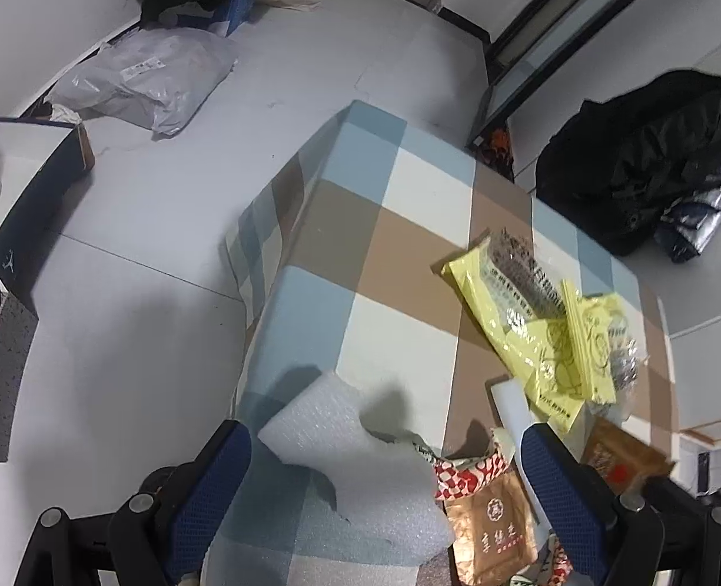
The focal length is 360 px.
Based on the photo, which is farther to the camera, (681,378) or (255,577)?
(681,378)

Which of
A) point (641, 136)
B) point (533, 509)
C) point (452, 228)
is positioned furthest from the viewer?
point (641, 136)

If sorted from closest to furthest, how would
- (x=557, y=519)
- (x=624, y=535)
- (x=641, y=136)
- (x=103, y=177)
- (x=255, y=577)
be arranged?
(x=624, y=535), (x=557, y=519), (x=255, y=577), (x=641, y=136), (x=103, y=177)

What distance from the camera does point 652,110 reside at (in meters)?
0.36

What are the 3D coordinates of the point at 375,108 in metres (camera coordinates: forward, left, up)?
(0.250, -0.010, 0.141)

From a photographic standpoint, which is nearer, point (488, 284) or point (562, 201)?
point (488, 284)

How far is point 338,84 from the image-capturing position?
94.9 centimetres

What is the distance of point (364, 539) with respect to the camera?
0.13 metres

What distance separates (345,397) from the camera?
12.3cm

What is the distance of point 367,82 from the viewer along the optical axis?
1012 millimetres

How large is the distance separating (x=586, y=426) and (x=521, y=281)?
118 mm

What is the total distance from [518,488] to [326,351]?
13.2 centimetres

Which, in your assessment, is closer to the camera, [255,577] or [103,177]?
[255,577]

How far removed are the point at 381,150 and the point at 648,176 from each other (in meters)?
0.43

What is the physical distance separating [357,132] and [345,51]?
110.8 cm

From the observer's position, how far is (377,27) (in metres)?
1.26

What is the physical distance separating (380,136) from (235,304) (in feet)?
1.40

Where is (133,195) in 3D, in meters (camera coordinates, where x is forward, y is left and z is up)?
(0.574, 0.430, 0.195)

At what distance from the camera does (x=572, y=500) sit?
2.57 inches

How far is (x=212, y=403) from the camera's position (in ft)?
1.65

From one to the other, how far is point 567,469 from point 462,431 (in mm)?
101

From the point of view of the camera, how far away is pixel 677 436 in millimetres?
266

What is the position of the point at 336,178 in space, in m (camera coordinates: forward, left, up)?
(0.205, 0.015, 0.067)
